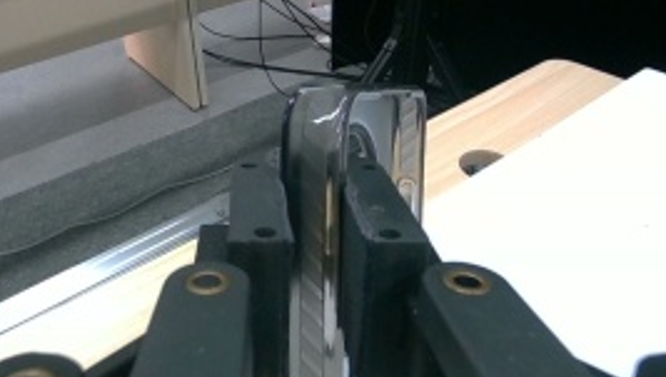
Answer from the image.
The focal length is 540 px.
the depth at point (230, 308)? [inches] 2.6 in
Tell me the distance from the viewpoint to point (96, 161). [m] 1.575 m
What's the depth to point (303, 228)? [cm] 10.0 cm
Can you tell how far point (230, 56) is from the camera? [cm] 210.4 cm
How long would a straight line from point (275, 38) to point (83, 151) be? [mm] 969 mm
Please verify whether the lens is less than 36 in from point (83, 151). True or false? false
